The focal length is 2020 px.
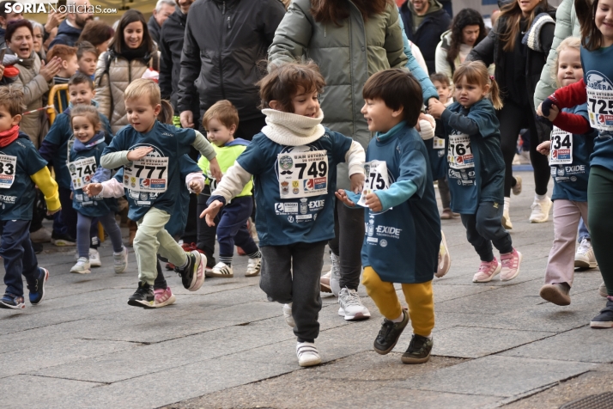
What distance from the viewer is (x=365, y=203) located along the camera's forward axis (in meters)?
9.23

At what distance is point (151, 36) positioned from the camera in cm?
2345

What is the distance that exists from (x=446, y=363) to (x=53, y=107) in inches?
489

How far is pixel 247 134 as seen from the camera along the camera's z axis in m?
17.8

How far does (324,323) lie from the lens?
12125 millimetres

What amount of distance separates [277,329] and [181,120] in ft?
21.1

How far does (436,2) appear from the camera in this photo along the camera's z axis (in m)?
24.9

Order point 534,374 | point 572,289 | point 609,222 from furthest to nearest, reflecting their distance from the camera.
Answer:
point 572,289
point 609,222
point 534,374

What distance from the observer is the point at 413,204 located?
9875 millimetres

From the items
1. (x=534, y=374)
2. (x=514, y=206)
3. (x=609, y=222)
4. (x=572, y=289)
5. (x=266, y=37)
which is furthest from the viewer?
(x=514, y=206)

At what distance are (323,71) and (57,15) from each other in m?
14.0

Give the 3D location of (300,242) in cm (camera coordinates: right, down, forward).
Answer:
(-3, 20, 1037)

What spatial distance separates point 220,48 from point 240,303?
11.8 feet

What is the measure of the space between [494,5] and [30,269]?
27.0 m

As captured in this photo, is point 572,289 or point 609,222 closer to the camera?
point 609,222

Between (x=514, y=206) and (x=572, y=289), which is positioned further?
(x=514, y=206)

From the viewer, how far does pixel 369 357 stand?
10.2m

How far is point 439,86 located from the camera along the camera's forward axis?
19.7 m

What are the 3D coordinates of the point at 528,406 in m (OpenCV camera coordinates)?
(0.88, 0.80, 7.98)

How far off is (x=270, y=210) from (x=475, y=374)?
181 cm

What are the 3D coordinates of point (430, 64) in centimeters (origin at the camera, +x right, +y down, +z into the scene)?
(152, -172, 2473)

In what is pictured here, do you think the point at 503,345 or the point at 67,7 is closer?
the point at 503,345

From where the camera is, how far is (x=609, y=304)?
35.6 ft
